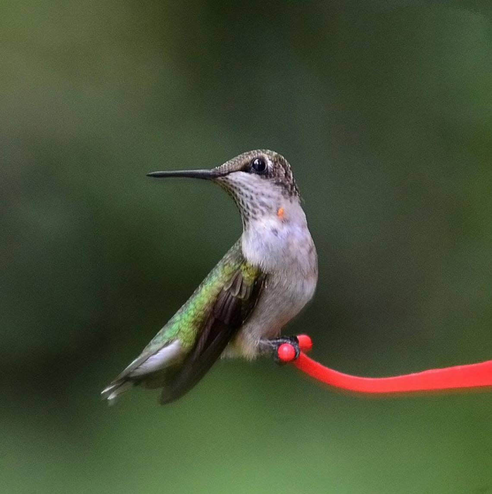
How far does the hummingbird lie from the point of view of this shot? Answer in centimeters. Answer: About 23.5 centimeters.
